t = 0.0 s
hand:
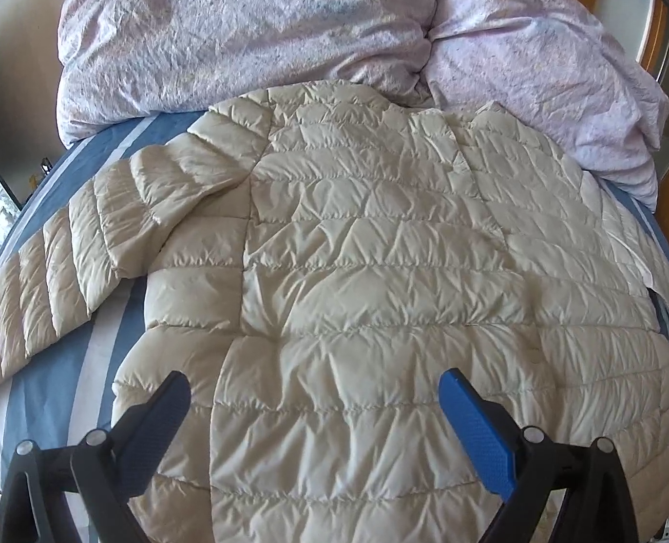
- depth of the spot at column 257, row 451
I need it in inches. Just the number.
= 4.8
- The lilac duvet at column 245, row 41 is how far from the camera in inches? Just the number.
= 11.7
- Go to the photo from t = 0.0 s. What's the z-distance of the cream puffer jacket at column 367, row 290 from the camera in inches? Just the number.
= 6.9
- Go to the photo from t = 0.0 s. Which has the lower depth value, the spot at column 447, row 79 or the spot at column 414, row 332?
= spot at column 414, row 332
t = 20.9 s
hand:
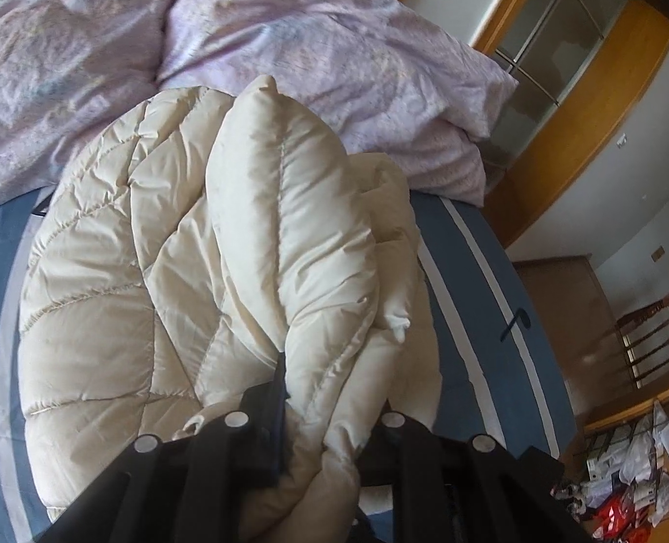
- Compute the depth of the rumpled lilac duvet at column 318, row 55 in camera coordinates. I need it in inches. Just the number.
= 10.9
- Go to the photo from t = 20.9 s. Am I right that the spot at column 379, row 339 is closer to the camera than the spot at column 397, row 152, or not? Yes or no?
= yes
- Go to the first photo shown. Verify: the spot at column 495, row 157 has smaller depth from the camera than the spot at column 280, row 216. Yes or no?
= no
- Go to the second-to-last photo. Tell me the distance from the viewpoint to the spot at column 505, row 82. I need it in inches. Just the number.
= 12.2
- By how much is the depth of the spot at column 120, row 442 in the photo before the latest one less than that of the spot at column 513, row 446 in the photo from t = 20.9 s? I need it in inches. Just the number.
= 8.6
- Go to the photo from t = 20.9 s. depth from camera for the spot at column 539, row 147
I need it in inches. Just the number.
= 44.2
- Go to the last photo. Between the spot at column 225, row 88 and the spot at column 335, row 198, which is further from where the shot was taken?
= spot at column 225, row 88
